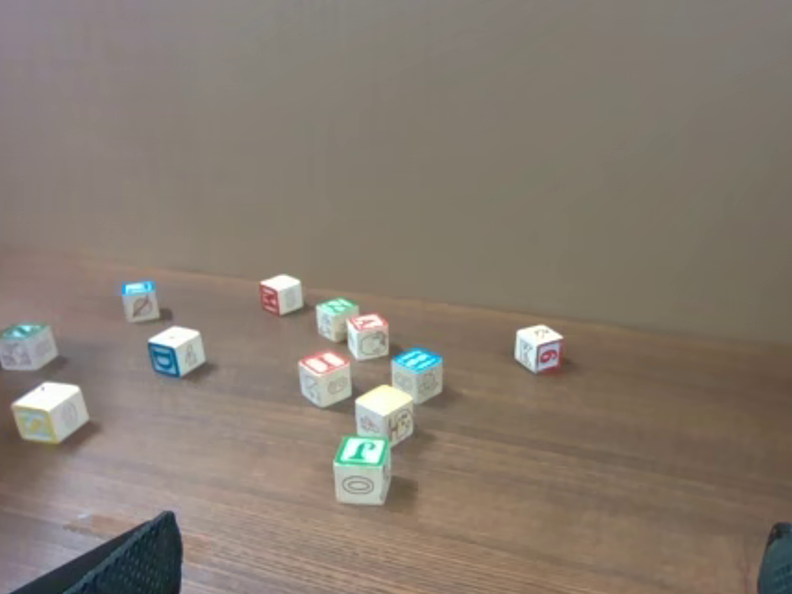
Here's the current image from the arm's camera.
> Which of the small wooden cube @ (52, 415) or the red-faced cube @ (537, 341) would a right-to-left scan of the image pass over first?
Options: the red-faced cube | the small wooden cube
the red-faced cube
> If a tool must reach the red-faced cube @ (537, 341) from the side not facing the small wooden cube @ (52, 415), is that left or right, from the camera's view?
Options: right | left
right
